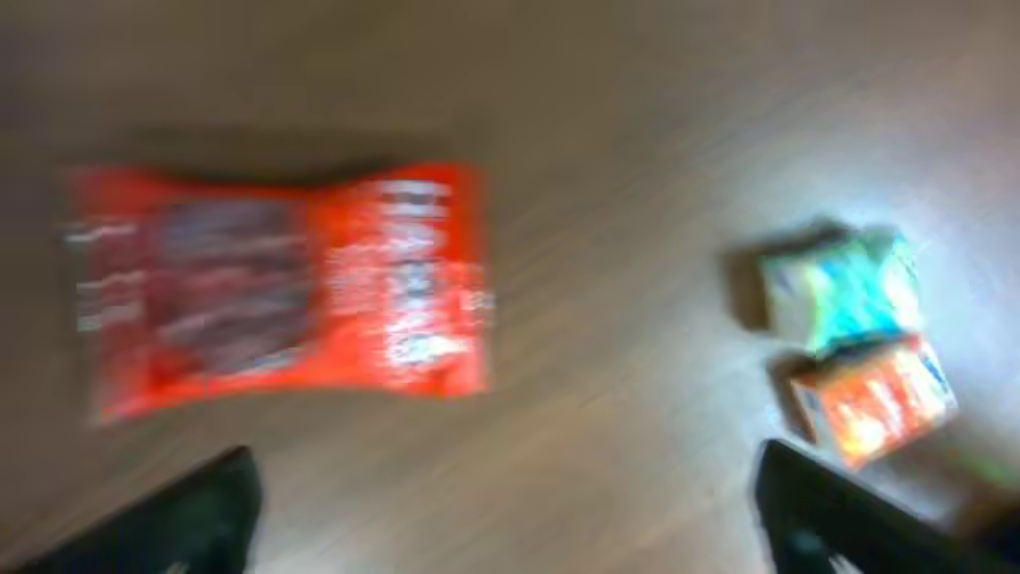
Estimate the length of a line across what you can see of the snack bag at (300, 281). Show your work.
Real size ≈ 19.1 cm
Edges: (79, 296), (481, 269)
Size in pixels = √((481 − 79)² + (296 − 269)²) = 403 px
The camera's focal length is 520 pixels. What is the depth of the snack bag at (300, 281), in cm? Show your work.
Depth = focal length × real size ÷ size in pixels = 520 × 19.1 ÷ 403 = 24.6 cm
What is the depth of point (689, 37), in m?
0.266
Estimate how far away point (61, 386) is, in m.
0.247
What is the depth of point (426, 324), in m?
0.248
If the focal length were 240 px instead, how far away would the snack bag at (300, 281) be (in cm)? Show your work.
Depth = focal length × real size ÷ size in pixels = 240 × 19.1 ÷ 403 = 11.4 cm
